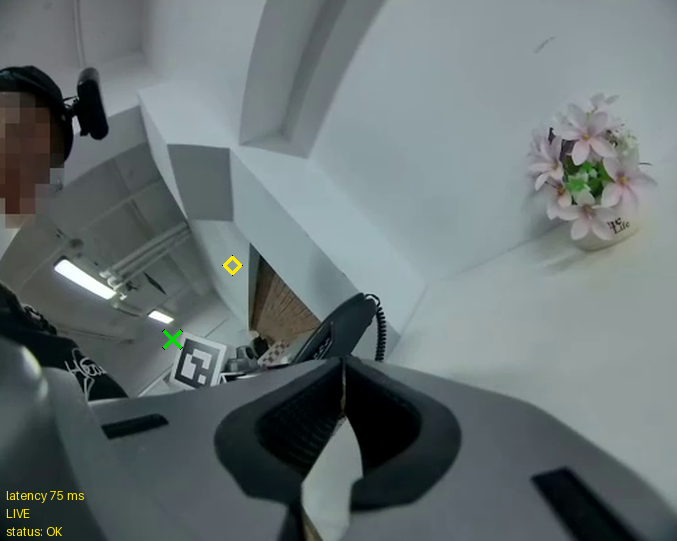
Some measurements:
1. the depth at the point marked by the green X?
Approximately 4.21 meters.
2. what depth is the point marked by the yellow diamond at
The point marked by the yellow diamond sits about 1.70 meters away.
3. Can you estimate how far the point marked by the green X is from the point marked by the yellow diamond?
Straight line: 4.54 meters.
